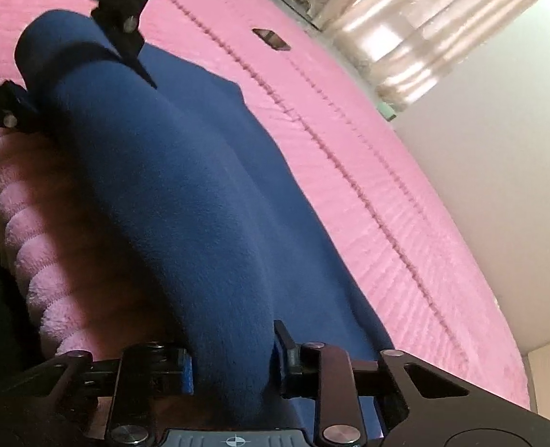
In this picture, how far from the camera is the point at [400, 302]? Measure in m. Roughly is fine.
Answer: around 0.4 meters
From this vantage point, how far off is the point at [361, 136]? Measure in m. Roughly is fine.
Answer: around 0.8 meters
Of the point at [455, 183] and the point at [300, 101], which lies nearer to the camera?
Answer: the point at [300, 101]
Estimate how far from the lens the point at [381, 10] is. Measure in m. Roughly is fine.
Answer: around 2.0 meters
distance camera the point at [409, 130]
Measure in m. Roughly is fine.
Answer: around 1.4 meters
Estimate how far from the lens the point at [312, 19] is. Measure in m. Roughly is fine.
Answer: around 2.1 meters
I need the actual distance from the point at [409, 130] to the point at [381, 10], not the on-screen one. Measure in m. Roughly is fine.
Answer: around 1.1 meters
